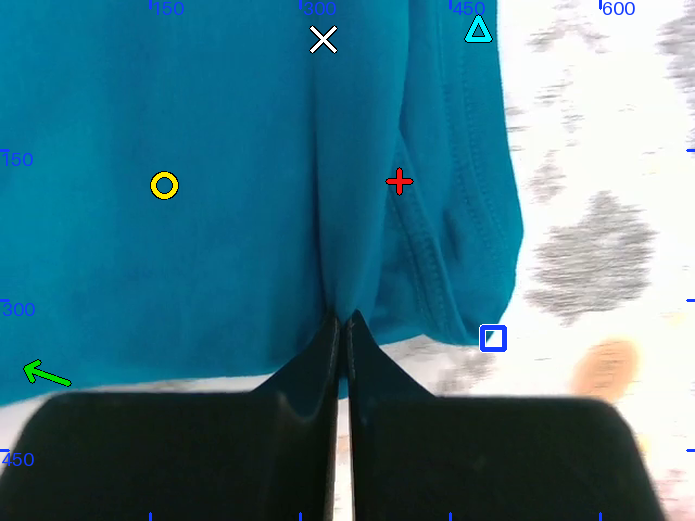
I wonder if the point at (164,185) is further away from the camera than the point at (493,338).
Nope.
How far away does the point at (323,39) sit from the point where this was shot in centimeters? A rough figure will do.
12
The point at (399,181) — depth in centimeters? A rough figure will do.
14
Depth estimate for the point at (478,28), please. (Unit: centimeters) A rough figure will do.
13
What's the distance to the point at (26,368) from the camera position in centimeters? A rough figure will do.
13
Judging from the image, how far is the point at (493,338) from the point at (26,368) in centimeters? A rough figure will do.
17
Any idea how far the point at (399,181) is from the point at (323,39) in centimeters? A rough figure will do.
5
